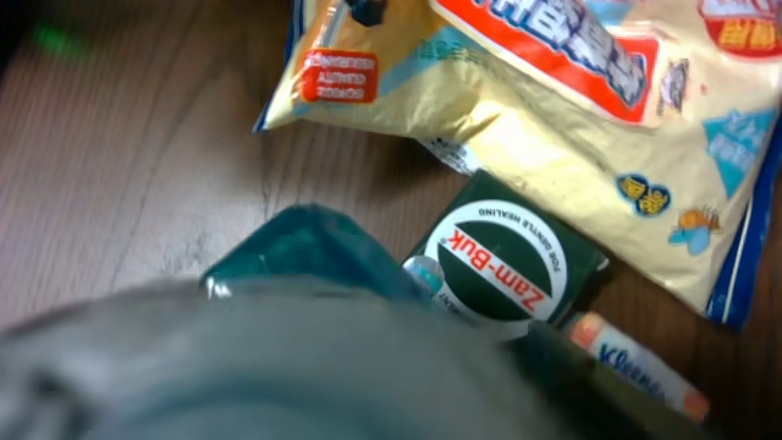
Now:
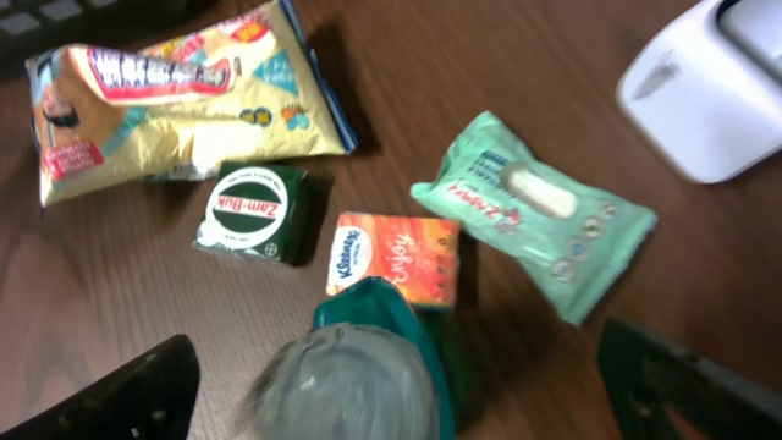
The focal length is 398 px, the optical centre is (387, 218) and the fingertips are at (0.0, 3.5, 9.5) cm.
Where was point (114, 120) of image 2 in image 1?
[420, 34]
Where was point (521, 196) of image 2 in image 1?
out of view
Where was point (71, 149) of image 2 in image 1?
[347, 63]
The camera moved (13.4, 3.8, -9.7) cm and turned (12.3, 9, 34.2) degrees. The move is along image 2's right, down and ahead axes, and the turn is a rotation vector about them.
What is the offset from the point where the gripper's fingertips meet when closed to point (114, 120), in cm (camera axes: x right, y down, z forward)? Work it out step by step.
Match in image 1: (420, 34)
Lens distortion: small
With the camera's turn undone = (420, 34) rotated by (-12.3, -9, -34.2) degrees = (281, 153)
Shift in x = 281 - 114 = 167 px
Pixels from centre = 281 - 387 = -106 px
Depth = (focal length * move right - pixels from centre * move ahead) / shift = (398 * 13.4 - (-106) * (-9.7)) / 167 = (5333.2 - 1028.2) / 167 = 4305 / 167 = 25.8 cm
Right of the camera ≈ -18.0 cm
Down from the camera ≈ -6.4 cm
From the fingertips = (right, down, depth) - fingertips = (-18.0, -6.4, 25.8) - (0.0, 3.5, 9.5) = (-18.0, -9.9, 16.3) cm
Between the fingers? no
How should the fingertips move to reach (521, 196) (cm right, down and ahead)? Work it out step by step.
Match in image 1: out of view, so can't triangulate
Depth by eye ≈ 22.3 cm
Right of the camera = (x - centre x) * depth / focal length = (521 - 387) * 22.3 / 398 = 7.5 cm
Down from the camera = (y - centre y) * depth / focal length = (196 - 218) * 22.3 / 398 = -1.2 cm
From the fingertips = (right, down, depth) - fingertips = (7.5, -1.2, 22.3) - (0.0, 3.5, 9.5) = (7.5, -4.7, 12.8) cm
Between the fingers? no
